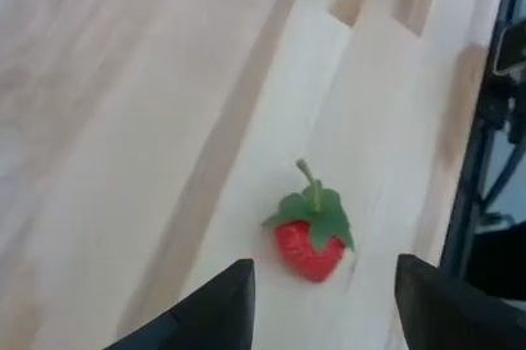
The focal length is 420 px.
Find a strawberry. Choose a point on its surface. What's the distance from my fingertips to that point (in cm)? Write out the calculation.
Where the fingertips would meet: pixel (323, 275), depth ≈ 11.0 cm
Strawberry: pixel (308, 222), depth ≈ 16.6 cm
Forward = object depth - fingertip depth = 16.6 - 11.0 = 5.6 cm
Right of the fingertips ≈ -0.1 cm
Down from the fingertips ≈ -1.1 cm
Distance = sqrt(forward^2 + right^2 + down^2) = sqrt(5.6^2 + (-0.1)^2 + (-1.1)^2) = 5.7 cm
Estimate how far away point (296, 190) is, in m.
0.197
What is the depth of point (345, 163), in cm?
21.2
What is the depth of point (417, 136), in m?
0.237
